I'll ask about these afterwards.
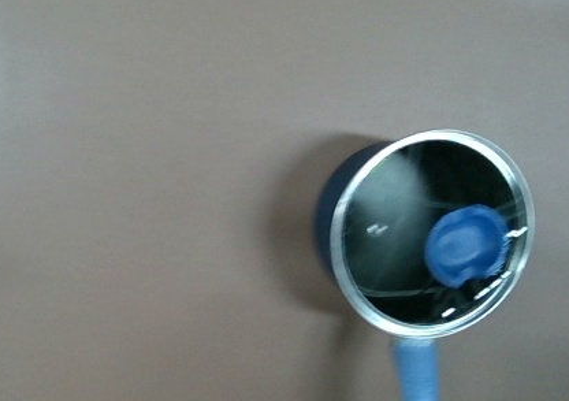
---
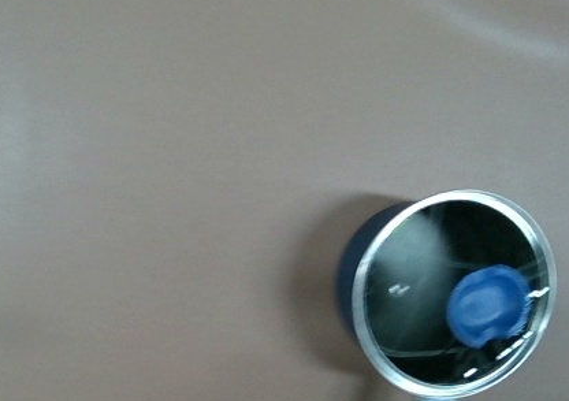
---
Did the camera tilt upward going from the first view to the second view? Yes
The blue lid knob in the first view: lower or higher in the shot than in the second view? Higher
